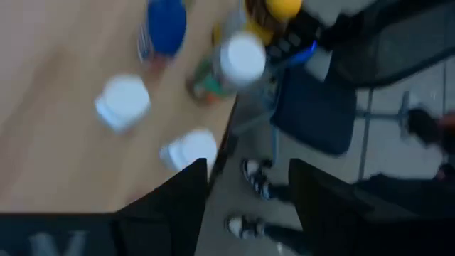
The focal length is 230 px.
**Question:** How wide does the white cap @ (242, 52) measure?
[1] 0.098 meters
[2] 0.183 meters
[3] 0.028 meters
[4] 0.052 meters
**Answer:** 4

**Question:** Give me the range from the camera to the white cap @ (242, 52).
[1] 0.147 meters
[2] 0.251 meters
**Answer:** 2

